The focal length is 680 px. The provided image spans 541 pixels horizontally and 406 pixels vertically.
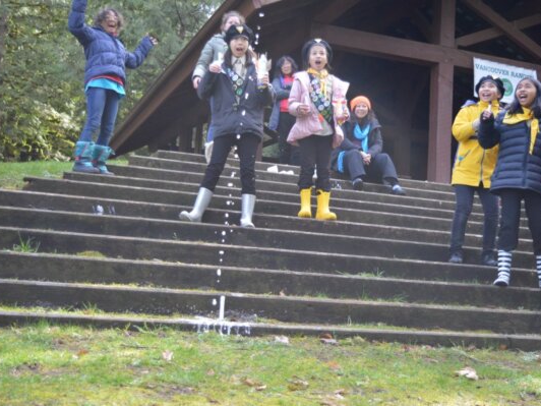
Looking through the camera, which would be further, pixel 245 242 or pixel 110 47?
pixel 110 47

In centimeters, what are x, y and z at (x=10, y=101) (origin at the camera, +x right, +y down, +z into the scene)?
(-756, -296, 1990)

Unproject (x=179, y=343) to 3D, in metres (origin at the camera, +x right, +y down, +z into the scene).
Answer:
(-0.53, 0.81, 3.95)

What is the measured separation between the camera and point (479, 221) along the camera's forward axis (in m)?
7.91

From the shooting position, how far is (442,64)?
12.3 m

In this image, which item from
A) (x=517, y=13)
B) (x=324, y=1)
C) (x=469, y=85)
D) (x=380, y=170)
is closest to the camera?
(x=380, y=170)

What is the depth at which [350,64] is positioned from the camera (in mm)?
16798

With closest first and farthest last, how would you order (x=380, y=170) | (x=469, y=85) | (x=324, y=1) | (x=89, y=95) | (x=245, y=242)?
(x=245, y=242) < (x=89, y=95) < (x=380, y=170) < (x=324, y=1) < (x=469, y=85)

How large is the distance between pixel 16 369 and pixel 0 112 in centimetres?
1786

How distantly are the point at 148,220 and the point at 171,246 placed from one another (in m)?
0.50

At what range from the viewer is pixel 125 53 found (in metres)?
7.35

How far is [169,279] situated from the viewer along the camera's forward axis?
492 centimetres

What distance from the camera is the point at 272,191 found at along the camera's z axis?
7.53 metres

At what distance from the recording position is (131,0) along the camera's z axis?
18.0 metres

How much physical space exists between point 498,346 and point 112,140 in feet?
60.1

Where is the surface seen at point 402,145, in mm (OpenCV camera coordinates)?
(3320, -1461, 17179)

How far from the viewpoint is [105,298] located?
14.6 feet

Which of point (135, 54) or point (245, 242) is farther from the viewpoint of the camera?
point (135, 54)

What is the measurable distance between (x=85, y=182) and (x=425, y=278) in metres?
3.25

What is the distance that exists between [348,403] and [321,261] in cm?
240

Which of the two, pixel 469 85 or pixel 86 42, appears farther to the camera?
pixel 469 85

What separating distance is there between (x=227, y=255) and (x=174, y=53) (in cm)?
1316

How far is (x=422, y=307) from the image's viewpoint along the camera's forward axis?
498 centimetres
